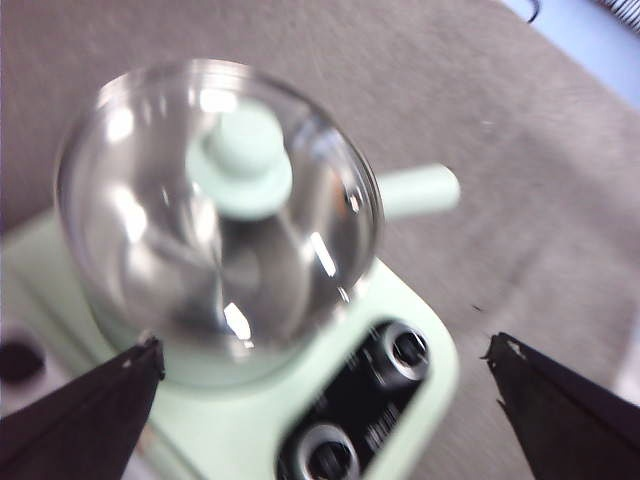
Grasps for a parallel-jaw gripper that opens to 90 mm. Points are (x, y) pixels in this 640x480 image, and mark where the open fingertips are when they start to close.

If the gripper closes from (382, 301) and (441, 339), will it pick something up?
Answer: No

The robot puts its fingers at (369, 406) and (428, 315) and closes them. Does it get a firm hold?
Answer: Yes

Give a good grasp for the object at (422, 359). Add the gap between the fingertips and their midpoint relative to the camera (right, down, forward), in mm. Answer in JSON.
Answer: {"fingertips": [[369, 332], [430, 372]], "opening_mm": 50, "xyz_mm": [49, 75, 305]}

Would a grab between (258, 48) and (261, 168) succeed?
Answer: No

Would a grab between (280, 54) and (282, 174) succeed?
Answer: No

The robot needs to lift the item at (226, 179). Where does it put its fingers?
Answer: [[157, 165], [308, 208]]

